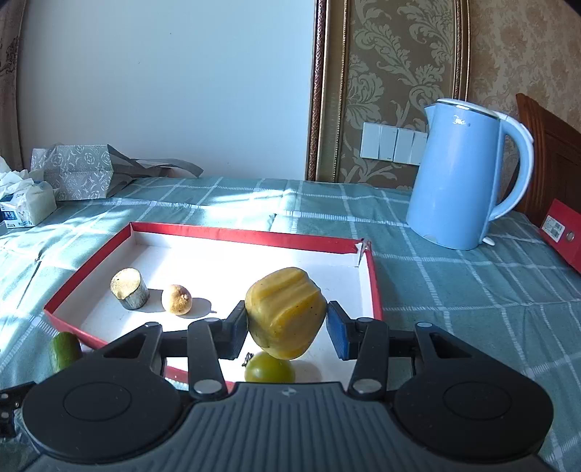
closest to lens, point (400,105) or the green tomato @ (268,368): green tomato @ (268,368)
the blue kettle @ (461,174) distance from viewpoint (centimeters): 35
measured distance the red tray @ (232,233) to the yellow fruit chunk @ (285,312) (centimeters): 22
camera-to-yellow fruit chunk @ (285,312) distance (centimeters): 12
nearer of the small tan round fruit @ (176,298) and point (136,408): point (136,408)
